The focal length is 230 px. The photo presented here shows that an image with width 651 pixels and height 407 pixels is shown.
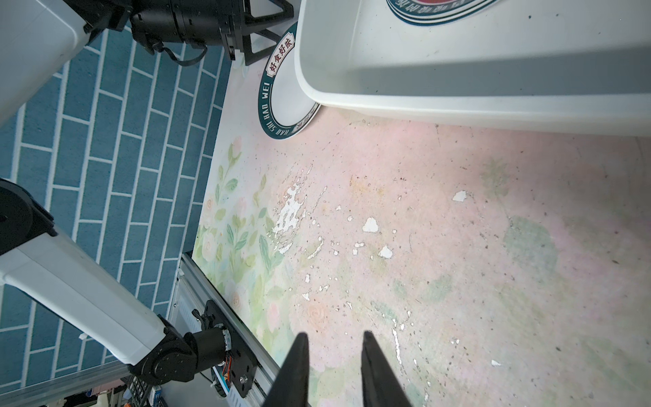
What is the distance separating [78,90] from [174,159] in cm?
18.5

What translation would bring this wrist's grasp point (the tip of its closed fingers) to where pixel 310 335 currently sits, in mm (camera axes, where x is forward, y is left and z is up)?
(227, 26, -112)

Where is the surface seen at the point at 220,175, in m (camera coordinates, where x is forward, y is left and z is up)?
(0.536, 0.257, 0.078)

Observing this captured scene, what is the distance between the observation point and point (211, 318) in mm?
478

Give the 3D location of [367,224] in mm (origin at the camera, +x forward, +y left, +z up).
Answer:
(280, -46, -15)

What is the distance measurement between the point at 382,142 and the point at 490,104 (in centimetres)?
14.8

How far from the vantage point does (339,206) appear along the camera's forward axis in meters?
0.308

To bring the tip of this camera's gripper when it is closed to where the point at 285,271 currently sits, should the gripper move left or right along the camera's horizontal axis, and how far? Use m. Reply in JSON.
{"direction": "left", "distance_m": 0.070}

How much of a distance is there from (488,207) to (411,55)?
0.176 meters

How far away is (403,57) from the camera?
26.5 centimetres

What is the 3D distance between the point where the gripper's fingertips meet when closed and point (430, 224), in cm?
18.0

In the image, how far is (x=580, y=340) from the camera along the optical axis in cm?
16.5

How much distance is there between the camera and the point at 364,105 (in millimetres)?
188

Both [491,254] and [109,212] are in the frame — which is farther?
[109,212]

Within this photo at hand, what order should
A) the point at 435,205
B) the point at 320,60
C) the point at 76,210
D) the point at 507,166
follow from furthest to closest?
the point at 76,210, the point at 320,60, the point at 435,205, the point at 507,166

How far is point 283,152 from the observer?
1.289 feet

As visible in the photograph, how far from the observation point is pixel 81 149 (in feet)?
1.462

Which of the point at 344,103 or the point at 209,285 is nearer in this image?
the point at 344,103

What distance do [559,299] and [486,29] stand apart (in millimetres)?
227

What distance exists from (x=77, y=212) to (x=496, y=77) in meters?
0.717

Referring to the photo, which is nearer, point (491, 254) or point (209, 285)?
point (491, 254)

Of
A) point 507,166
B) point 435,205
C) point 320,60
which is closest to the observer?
point 507,166

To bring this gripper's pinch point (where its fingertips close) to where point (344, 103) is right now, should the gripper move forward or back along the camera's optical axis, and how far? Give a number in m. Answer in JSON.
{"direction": "forward", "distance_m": 0.108}

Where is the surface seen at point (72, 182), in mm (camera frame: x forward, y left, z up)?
(447, 503, 53)

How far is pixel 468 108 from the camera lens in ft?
0.461

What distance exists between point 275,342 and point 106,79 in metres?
0.563

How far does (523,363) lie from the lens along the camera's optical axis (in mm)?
183
